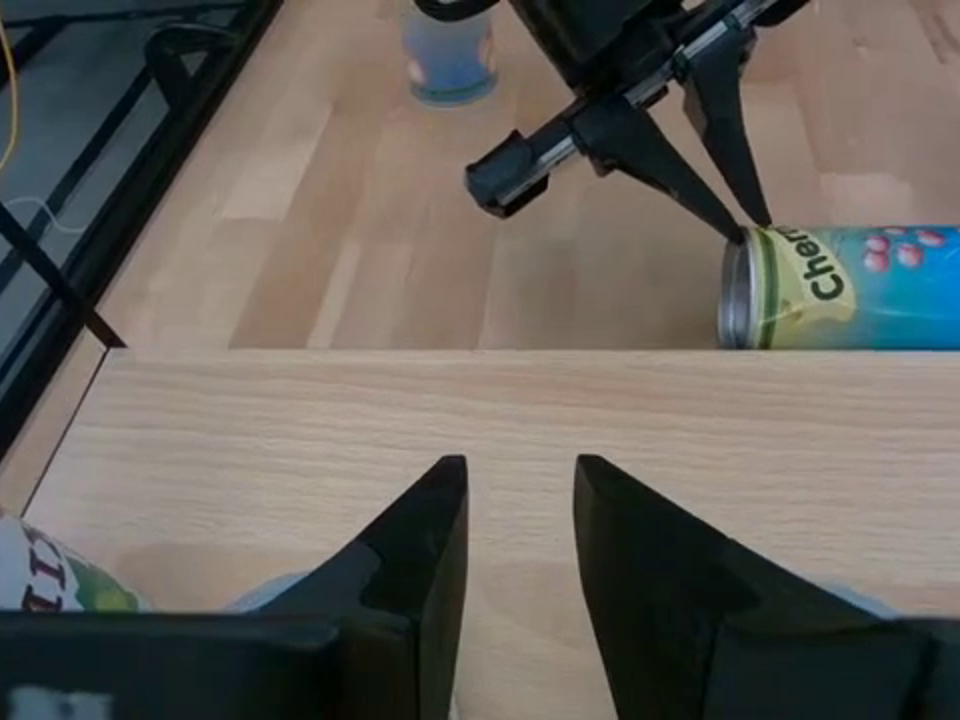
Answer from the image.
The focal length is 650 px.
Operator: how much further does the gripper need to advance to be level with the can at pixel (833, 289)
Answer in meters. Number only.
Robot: 0.155
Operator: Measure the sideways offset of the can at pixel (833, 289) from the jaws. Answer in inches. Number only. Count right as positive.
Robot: +5.4
